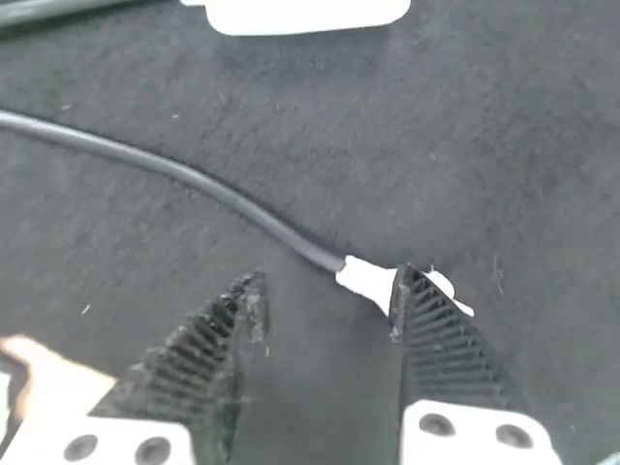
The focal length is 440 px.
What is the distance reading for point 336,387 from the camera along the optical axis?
0.169m

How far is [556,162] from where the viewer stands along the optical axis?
0.154 meters

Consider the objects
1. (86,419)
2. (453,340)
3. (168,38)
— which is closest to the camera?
(86,419)

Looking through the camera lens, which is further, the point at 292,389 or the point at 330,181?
the point at 292,389

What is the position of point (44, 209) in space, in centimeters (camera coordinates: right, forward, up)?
(-7.6, 13.0, 0.5)

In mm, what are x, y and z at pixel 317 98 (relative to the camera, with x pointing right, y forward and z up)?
(4, 133, 39)

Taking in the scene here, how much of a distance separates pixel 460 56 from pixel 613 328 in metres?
0.133

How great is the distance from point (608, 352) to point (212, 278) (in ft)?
0.554

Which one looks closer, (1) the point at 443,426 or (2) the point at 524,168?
(1) the point at 443,426

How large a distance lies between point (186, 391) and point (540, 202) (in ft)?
0.445

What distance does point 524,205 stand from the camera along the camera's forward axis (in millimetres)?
157

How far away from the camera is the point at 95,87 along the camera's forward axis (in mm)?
122

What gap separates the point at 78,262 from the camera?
0.137 metres

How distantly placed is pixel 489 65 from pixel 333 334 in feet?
0.342

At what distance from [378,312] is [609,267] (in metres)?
0.095

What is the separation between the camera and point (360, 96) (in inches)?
5.32

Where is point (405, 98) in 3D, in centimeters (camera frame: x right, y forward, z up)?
(3.2, 13.8, 4.0)

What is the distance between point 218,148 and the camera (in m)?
0.133

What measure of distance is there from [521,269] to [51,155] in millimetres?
163

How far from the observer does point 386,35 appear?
13.1 centimetres

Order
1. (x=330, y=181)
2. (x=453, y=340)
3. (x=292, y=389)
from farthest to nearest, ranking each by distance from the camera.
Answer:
(x=292, y=389) > (x=330, y=181) > (x=453, y=340)

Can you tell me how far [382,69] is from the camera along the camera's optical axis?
0.134 m

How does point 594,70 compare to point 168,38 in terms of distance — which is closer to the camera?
point 168,38
